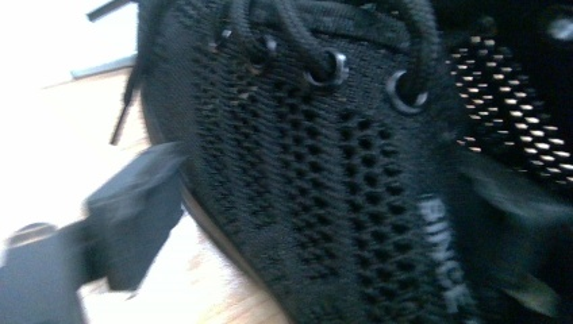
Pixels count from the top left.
The actual distance between the point at [164, 274] and the point at [88, 134] is close to 7.6cm.
Between the point at [138, 297] and the point at [139, 132], the nearer to the camera turns out to be the point at [138, 297].
Relative to the camera, the point at [47, 68] sits at a depth of 14.7cm.
The z-distance from the camera to the point at [88, 134] is 13.7cm.
The camera is separated from the point at [164, 274] by 11.6cm.
